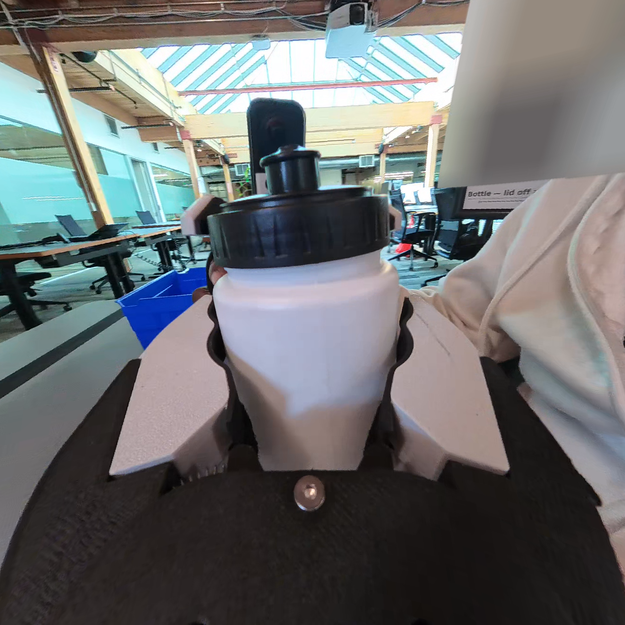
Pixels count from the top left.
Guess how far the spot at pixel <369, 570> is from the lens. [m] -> 0.041 metres
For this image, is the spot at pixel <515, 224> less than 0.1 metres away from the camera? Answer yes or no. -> no
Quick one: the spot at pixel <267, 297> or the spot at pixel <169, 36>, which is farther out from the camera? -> the spot at pixel <169, 36>
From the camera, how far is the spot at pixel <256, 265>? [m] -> 0.074 metres
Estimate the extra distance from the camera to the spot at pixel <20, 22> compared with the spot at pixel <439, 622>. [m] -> 2.911 metres
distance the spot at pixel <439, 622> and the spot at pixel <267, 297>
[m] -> 0.069 metres
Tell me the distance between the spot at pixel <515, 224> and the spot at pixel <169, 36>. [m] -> 4.821 metres
